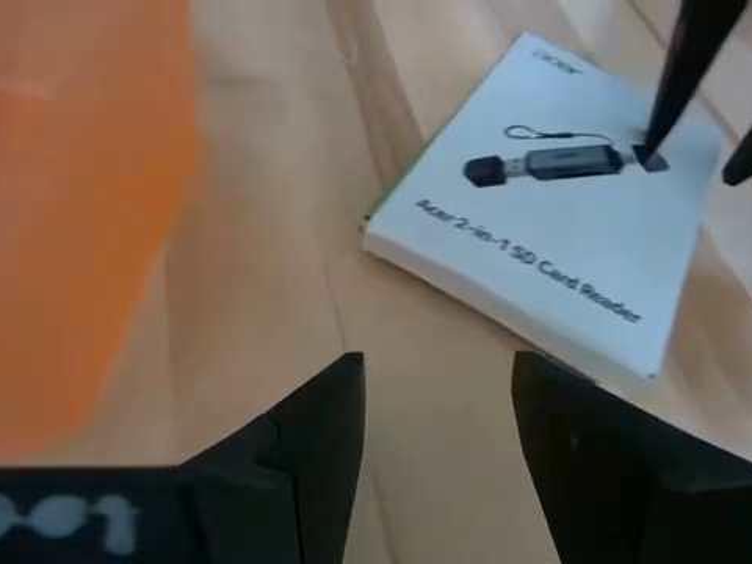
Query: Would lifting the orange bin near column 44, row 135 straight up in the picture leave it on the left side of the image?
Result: yes
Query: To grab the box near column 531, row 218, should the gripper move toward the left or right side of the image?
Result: right
